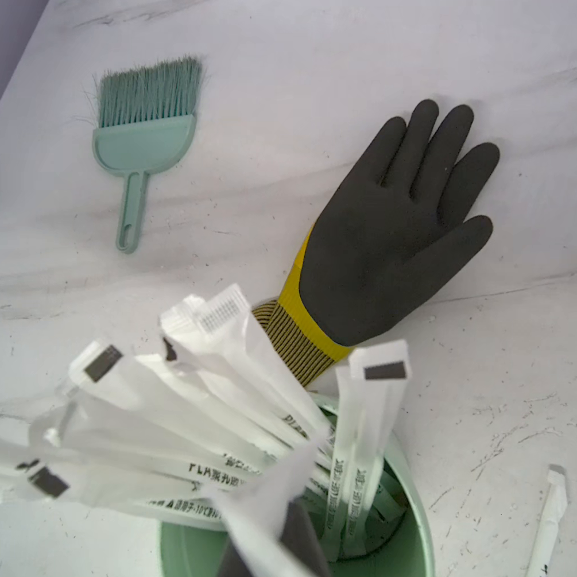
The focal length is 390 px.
[INFO] the small green brush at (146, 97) lateral offset from the jaws: 13.2 cm left
[INFO] the black-and-yellow work glove separation from fingertips: 23.8 cm
[INFO] wrist-cam vertical offset from the tool axis to the small green brush: 8.9 cm up
[INFO] the small green brush distance along gripper axis: 39.3 cm
